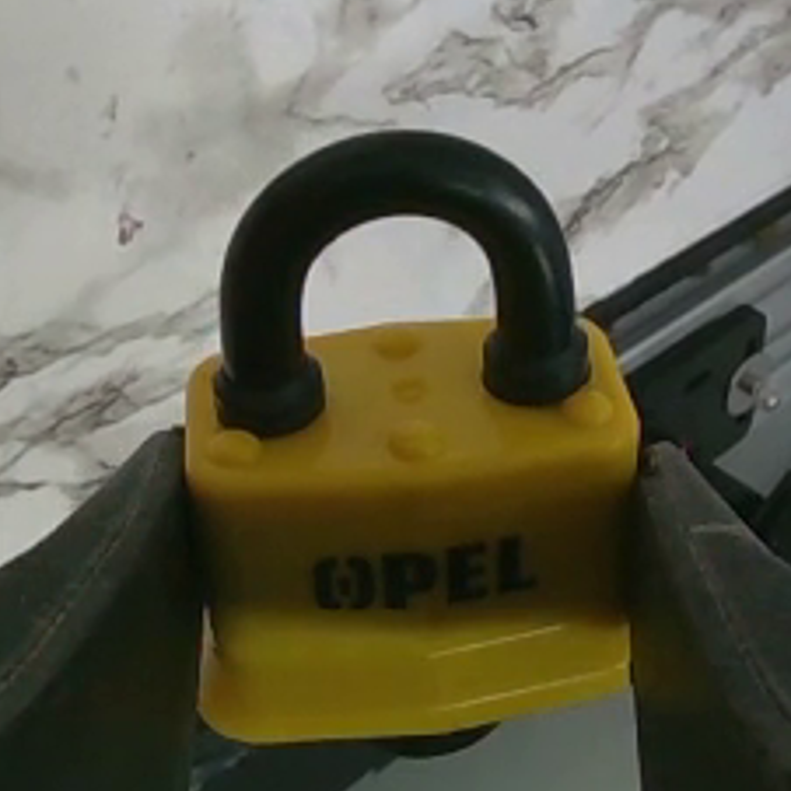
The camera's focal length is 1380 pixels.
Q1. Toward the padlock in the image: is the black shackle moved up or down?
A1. down

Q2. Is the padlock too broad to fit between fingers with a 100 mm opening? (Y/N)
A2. N

